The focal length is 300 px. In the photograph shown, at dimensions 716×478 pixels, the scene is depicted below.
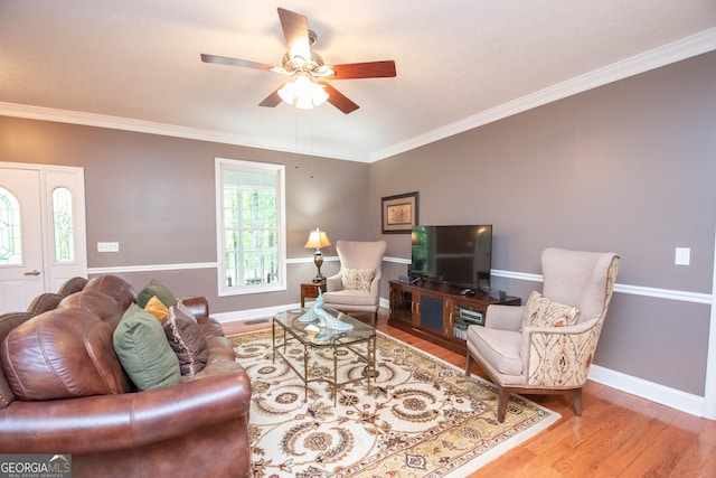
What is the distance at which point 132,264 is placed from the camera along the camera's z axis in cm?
375

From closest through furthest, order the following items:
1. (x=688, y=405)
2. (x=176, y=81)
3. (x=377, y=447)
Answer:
(x=377, y=447), (x=688, y=405), (x=176, y=81)

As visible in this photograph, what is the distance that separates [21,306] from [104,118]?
7.50 ft

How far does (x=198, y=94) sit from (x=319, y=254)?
2.58 meters

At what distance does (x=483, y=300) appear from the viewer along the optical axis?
2.95 meters

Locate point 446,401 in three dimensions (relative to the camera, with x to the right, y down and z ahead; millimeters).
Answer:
(672, 1226, 2277)

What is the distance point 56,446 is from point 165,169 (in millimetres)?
3588

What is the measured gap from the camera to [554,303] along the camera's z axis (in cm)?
235

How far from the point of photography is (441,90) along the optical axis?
2.88m

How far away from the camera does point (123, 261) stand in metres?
3.71

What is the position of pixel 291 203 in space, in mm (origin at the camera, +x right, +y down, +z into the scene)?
(-1055, -567, 4777)

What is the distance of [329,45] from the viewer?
2189 mm

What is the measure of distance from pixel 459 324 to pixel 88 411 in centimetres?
299

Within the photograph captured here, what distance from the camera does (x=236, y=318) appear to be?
434cm

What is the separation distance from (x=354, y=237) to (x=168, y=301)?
11.0 ft

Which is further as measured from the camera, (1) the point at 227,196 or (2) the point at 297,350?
(1) the point at 227,196

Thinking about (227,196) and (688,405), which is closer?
(688,405)

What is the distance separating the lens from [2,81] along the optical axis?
270 centimetres

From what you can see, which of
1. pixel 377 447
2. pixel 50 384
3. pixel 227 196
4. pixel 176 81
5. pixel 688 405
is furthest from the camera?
pixel 227 196

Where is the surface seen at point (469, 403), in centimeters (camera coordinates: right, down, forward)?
(83, 123, 225)

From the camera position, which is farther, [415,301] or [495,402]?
[415,301]

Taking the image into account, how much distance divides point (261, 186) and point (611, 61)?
13.8 ft

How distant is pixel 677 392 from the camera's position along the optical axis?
2207 millimetres
